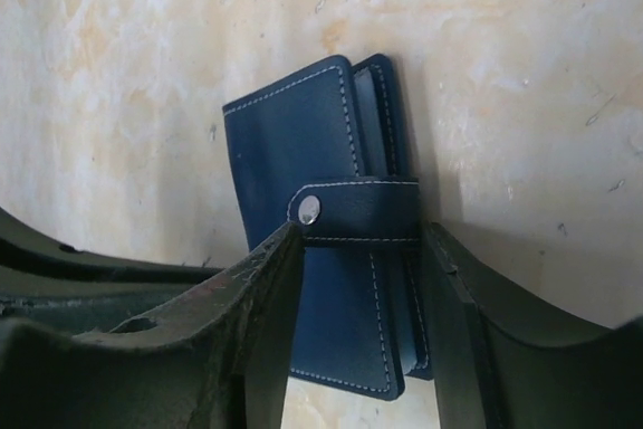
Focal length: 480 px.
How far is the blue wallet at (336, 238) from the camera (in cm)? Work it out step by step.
Actual span ≈ 10.5 cm
Endpoints: (304, 68), (366, 394)
Span in the image = √((366 - 304)² + (394 - 68)²) = 332 px
Distance = focal length × actual span / span in the image = 480 × 10.5 / 332 = 15.2 cm
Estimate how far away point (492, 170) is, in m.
0.140
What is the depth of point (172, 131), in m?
0.252
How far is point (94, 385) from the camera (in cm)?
4.4
